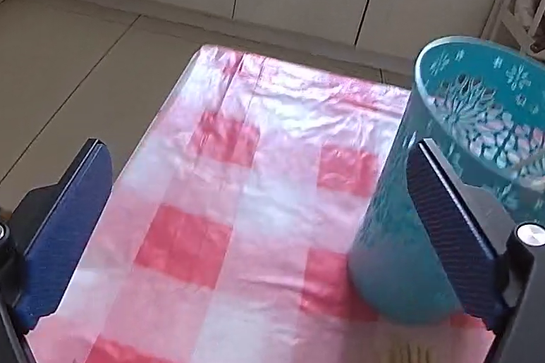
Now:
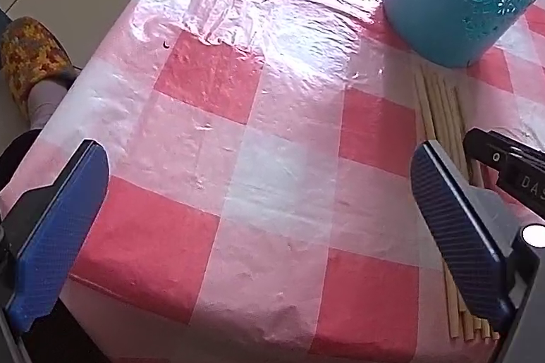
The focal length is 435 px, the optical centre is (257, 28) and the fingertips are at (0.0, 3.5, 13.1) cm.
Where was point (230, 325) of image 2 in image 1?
out of view
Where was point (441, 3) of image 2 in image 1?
[412, 274]
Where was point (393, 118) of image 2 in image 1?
out of view
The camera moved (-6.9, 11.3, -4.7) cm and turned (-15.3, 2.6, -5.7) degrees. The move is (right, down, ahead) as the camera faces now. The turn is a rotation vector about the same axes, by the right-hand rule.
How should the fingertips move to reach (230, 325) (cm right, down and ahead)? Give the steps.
Same point in image 1: out of view, so can't triangulate
Depth by eye ≈ 15.4 cm
Right of the camera ≈ -1.1 cm
Down from the camera ≈ 12.7 cm
Offset = (right, down, depth) - fingertips = (-1.1, 12.7, 15.4) - (0.0, 3.5, 13.1) = (-1.1, 9.2, 2.3) cm
Between the fingers? no
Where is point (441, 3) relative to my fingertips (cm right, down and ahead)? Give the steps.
Same point in image 1: (412, 274)
Lens distortion: too large to triangulate
Depth by eye ≈ 29.6 cm
Right of the camera ≈ 13.4 cm
Down from the camera ≈ -1.9 cm
Offset = (right, down, depth) - fingertips = (13.4, -1.9, 29.6) - (0.0, 3.5, 13.1) = (13.4, -5.4, 16.5) cm
Between the fingers? no
